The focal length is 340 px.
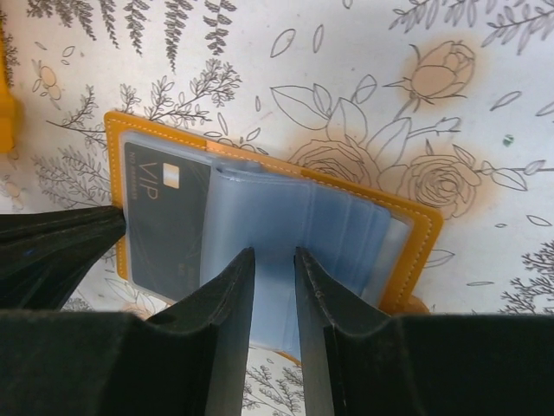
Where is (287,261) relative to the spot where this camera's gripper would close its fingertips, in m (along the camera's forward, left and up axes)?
(0.003, -0.006, -0.002)

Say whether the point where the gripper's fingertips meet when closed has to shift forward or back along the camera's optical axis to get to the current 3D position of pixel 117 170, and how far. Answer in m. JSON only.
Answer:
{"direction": "forward", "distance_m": 0.024}

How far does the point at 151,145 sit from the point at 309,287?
0.102 meters

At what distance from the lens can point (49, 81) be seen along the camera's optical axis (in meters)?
0.173

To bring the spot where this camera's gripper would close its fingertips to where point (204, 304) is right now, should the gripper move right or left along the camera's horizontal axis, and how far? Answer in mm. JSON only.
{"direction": "left", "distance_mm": 17}

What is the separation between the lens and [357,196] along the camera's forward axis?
136 millimetres

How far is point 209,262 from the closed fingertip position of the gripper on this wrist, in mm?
36

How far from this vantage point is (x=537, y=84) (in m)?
0.102

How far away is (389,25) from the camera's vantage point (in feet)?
0.359

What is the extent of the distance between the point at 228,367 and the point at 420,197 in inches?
3.63

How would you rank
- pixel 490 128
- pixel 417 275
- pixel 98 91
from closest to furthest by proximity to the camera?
1. pixel 490 128
2. pixel 417 275
3. pixel 98 91

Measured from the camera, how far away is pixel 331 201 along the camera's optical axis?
0.443 feet

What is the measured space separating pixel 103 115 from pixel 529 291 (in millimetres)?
203

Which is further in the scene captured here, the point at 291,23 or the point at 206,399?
the point at 291,23

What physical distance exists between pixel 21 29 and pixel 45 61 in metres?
0.018

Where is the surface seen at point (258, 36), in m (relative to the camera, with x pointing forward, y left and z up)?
(0.126, 0.007, 0.065)

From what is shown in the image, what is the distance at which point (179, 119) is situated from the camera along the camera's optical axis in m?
0.153

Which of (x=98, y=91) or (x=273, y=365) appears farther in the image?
(x=273, y=365)

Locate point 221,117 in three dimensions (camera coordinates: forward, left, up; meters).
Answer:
(0.145, 0.024, 0.040)

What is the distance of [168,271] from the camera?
0.184m

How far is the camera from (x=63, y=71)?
16.7 cm

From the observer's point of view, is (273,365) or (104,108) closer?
(104,108)

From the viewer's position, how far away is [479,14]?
0.328ft

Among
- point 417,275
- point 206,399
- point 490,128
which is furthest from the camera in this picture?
point 417,275

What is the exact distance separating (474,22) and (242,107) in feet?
0.277

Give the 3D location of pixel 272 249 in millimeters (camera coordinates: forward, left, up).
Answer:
(151, 2, -17)

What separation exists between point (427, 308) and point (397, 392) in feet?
0.406
